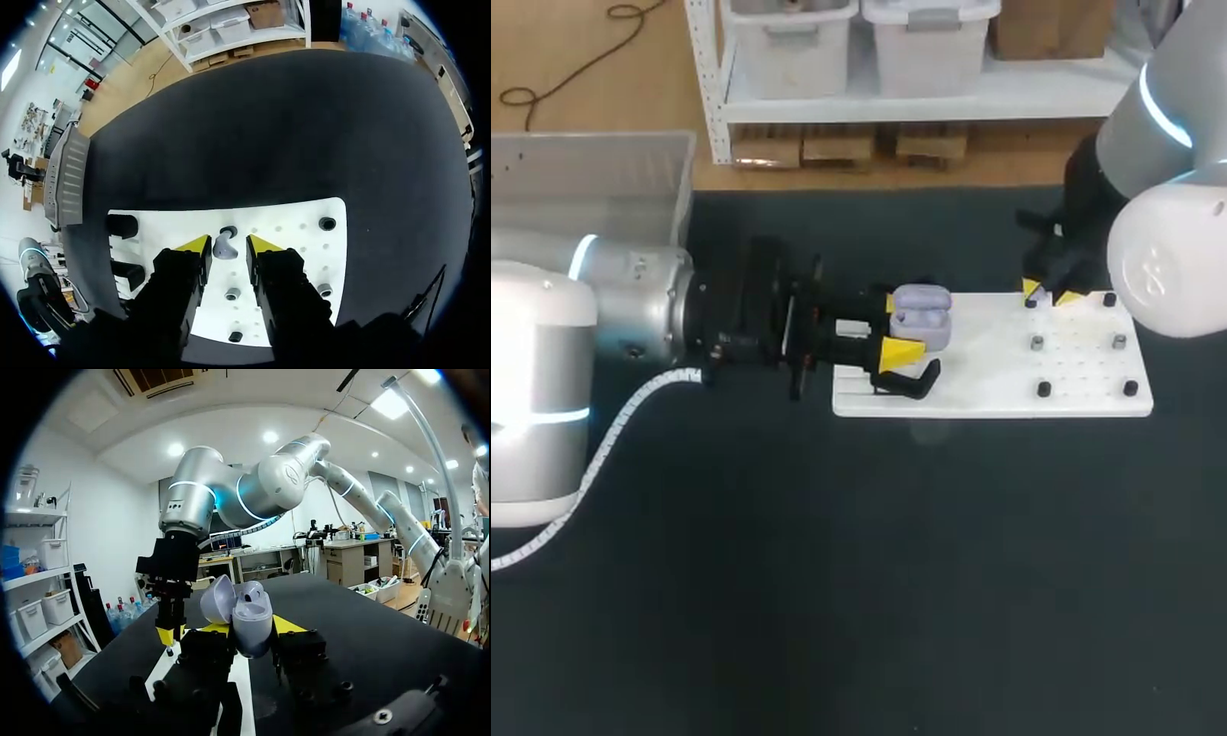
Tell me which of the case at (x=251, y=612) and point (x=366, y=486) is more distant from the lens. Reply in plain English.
Point (x=366, y=486), by depth.
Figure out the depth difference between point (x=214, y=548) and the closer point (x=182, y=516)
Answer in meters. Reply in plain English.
Around 2.27 m deeper.
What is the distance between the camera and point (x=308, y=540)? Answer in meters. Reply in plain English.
Somewhere near 2.14 m.
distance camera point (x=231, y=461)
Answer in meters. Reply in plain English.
Estimated at 2.50 m.
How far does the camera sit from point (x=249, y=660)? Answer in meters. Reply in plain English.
Maybe 0.22 m.
